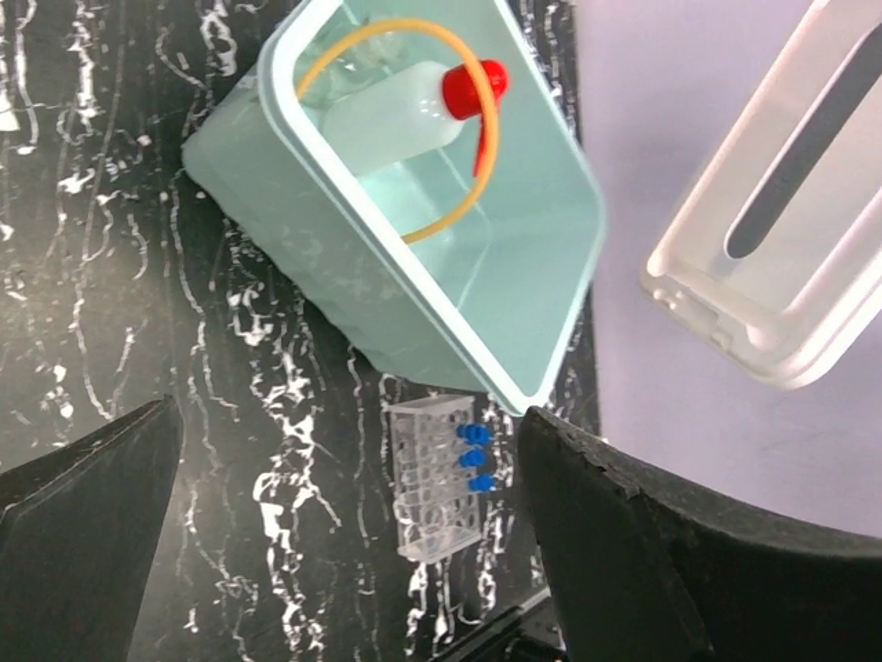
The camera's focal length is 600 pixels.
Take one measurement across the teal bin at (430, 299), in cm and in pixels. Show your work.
Physical span ≈ 22.8 cm
Edge pixels: (317, 305), (546, 84)
Apparent span = sqrt((546 - 317)^2 + (305 - 84)^2) = 318 px
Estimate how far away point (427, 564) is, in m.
0.550
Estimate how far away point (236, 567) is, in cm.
41.3
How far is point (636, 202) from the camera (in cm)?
76.4
